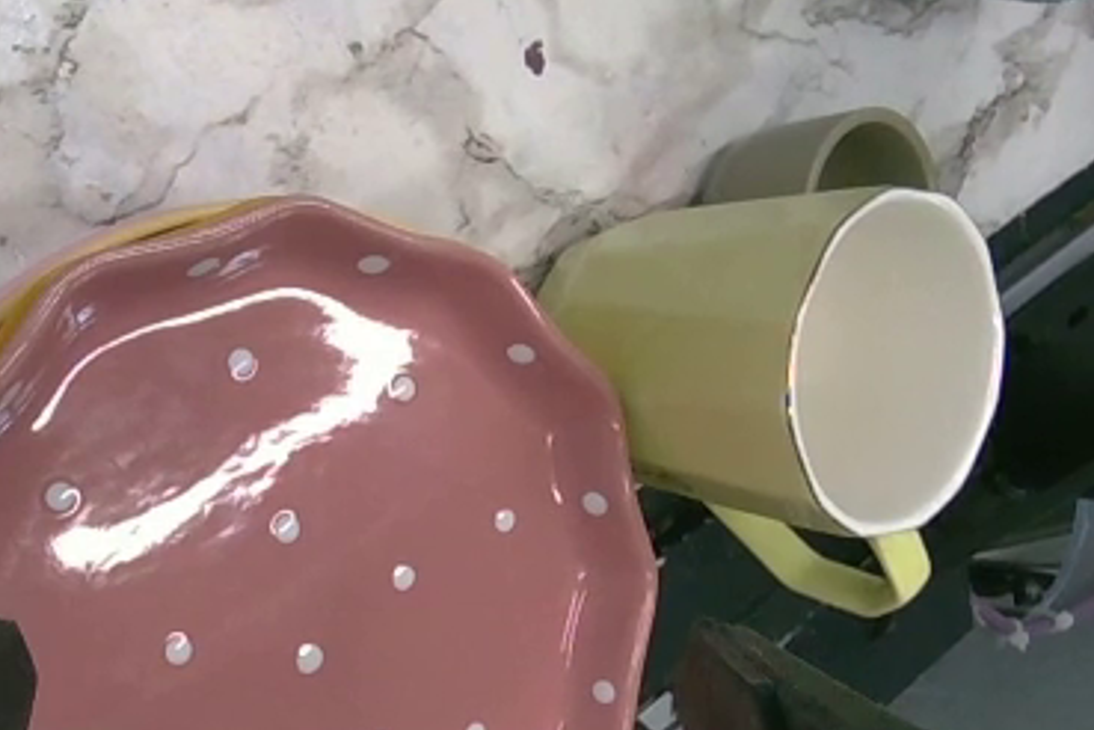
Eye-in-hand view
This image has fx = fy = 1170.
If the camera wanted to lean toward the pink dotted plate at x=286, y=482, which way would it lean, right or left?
Left.
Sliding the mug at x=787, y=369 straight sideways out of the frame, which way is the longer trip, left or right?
Left.
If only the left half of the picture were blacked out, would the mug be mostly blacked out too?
No.
